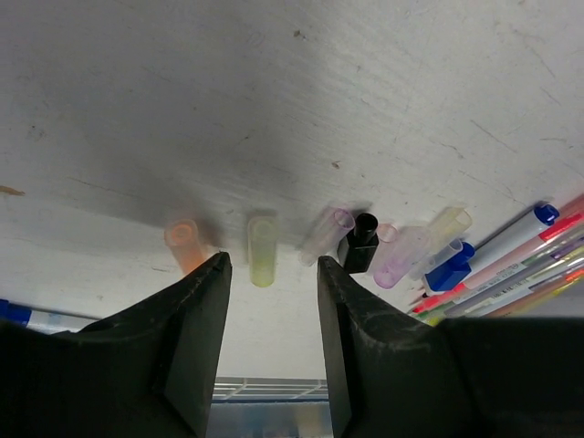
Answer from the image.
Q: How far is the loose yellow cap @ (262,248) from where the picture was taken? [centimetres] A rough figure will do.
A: roughly 16 cm
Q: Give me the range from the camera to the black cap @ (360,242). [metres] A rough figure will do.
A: roughly 0.15 m
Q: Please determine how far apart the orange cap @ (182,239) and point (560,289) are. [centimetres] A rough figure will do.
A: roughly 24 cm
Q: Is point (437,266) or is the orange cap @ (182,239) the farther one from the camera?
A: point (437,266)
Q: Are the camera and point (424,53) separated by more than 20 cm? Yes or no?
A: no
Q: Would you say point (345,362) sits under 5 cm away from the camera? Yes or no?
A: no
